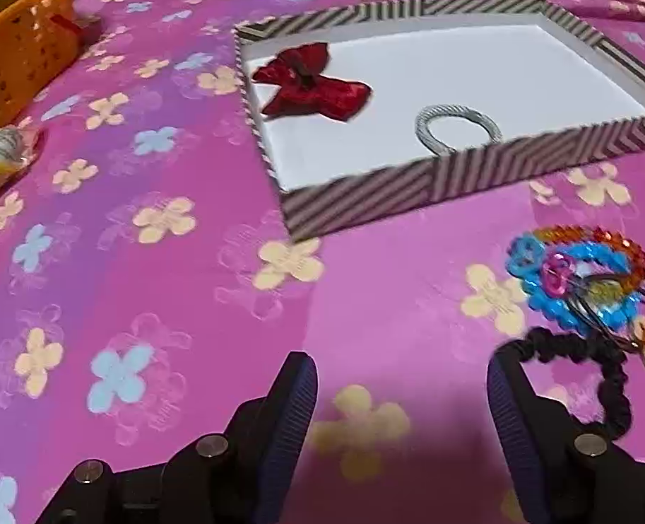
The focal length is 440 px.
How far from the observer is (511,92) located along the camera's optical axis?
0.304 metres

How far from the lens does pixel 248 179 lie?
0.269 metres

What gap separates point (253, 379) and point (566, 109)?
0.299m

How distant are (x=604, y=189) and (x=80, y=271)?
0.336m

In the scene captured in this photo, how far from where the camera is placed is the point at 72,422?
0.599 feet

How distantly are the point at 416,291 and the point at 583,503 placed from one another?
151mm

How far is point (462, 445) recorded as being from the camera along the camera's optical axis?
0.527 ft

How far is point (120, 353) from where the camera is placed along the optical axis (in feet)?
0.670

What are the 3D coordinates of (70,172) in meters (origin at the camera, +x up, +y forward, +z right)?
(0.068, 0.302, -0.206)

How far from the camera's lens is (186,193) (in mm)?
269

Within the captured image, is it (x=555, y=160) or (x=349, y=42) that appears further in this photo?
(x=349, y=42)

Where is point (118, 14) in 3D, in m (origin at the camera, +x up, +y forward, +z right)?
(0.349, 0.511, -0.317)

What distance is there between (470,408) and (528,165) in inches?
5.84

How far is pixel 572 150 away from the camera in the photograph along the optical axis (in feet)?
0.764

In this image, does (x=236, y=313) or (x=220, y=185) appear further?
(x=220, y=185)

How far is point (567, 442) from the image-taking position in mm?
72

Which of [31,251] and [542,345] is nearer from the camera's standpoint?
[542,345]

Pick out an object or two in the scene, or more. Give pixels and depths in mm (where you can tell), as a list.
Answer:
- grey hair ring (458, 125)
- red bow (309, 83): 296 mm
- black scrunchie (595, 363): 170 mm
- striped tray (475, 174): 226 mm
